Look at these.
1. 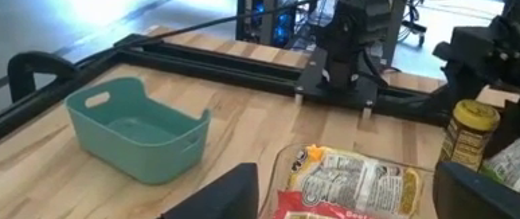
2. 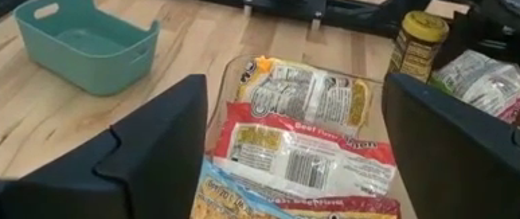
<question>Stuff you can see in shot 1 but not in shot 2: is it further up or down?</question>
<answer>Up</answer>
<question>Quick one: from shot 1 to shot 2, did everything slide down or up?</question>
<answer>Up</answer>
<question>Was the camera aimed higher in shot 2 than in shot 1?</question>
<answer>No</answer>
